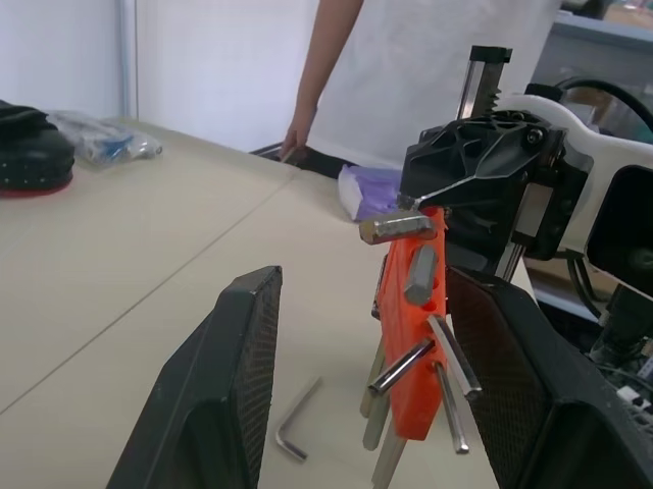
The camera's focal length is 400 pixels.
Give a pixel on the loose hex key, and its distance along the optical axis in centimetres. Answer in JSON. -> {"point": [288, 417], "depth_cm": 27.1}
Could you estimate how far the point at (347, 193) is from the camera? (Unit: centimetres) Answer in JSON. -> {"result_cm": 58.4}
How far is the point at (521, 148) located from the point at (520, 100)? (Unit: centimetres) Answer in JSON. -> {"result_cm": 2.6}
